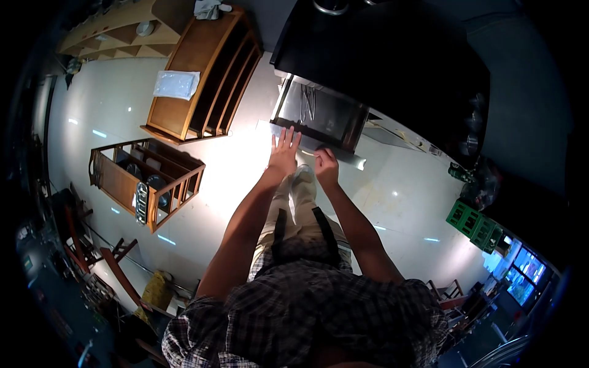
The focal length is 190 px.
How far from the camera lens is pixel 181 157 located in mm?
1273

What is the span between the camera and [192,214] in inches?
57.76

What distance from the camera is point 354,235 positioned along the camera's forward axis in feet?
1.411

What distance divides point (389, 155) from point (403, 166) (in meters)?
0.197

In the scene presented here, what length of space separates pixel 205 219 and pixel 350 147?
1340mm

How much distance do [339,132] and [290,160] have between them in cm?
28.8

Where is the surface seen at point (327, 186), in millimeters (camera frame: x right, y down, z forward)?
(99, 25, 541)

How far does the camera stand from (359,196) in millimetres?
1426

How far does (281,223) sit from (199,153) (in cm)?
111.1

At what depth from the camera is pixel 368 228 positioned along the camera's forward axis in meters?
0.435

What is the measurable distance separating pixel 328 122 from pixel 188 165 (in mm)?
1043

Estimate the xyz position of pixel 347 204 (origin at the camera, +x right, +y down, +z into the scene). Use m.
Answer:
(0.148, 0.075, 0.499)

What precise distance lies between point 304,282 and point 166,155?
1464 mm

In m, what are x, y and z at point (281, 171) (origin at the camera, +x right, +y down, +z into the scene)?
(-0.035, -0.016, 0.523)

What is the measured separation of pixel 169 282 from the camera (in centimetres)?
159.2

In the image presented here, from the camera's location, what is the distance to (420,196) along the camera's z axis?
5.208 ft

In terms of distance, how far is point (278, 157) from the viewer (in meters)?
0.547

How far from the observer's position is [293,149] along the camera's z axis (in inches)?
22.30
